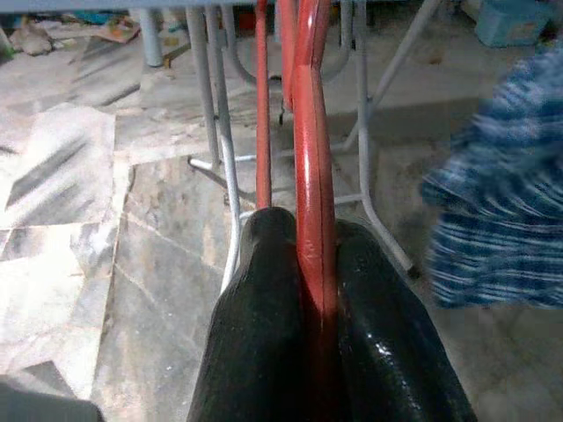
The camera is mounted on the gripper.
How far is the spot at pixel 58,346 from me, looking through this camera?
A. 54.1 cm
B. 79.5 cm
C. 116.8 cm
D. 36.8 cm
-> B.
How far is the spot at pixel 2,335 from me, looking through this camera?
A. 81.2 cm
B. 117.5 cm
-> A.
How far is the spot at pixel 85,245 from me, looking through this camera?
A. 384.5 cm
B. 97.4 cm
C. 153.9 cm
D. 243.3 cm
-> B.
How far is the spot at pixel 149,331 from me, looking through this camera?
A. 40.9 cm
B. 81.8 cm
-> B.
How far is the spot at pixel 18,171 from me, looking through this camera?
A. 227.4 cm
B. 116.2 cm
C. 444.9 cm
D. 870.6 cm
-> B.
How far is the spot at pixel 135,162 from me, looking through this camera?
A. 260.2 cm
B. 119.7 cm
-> B.
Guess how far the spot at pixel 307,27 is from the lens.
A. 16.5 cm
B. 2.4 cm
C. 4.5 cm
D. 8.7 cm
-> D.
